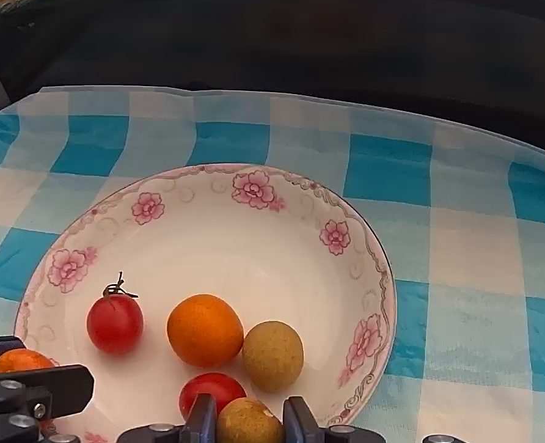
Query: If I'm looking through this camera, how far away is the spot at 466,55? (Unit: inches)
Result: 9.7 in
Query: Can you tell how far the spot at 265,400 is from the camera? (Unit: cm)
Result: 18.7 cm
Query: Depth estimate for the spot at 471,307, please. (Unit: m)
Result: 0.217 m
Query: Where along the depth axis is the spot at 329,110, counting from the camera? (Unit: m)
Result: 0.294 m
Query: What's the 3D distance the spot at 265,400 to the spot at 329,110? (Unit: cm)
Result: 19.0 cm
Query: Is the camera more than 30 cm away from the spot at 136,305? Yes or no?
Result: no
